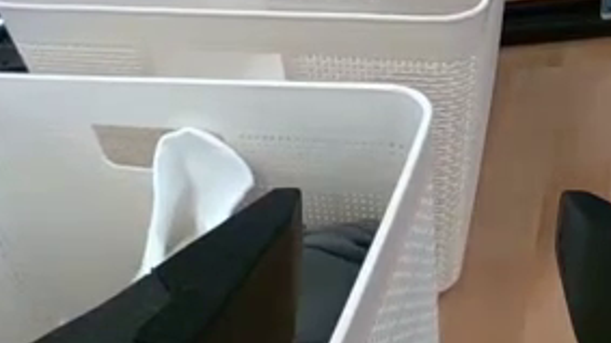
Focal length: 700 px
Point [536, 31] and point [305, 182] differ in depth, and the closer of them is point [305, 182].
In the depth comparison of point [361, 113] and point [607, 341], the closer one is point [607, 341].
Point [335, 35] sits 35.1 centimetres from the camera.
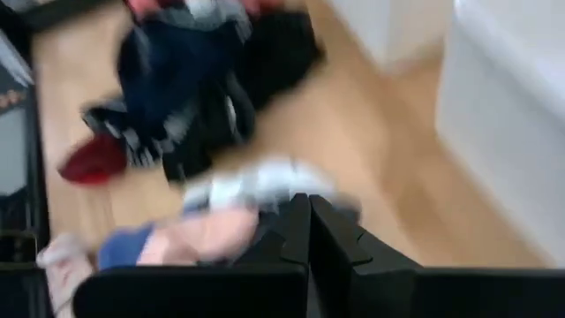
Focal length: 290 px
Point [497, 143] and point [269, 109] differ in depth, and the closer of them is point [497, 143].
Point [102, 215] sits 39.5 centimetres from the camera.
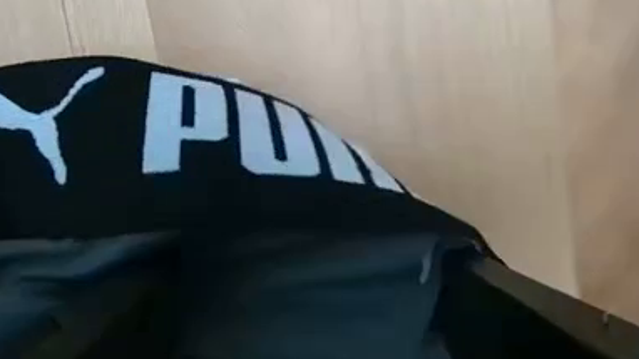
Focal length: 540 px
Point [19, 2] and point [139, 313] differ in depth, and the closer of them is point [139, 313].
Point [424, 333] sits 12.2 centimetres from the camera.
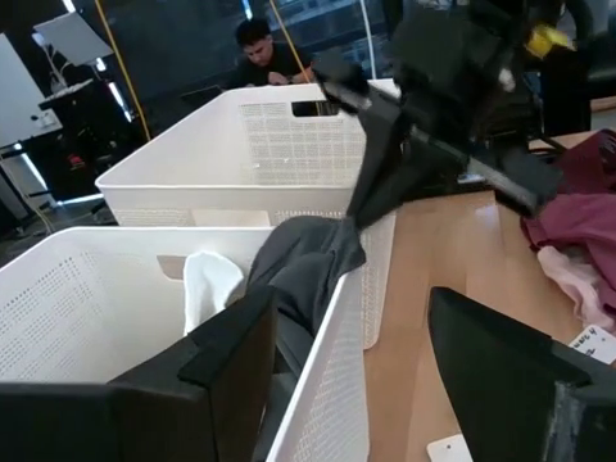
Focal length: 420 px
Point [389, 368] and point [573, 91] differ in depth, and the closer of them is point [389, 368].
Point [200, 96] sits 220.0 centimetres from the camera.
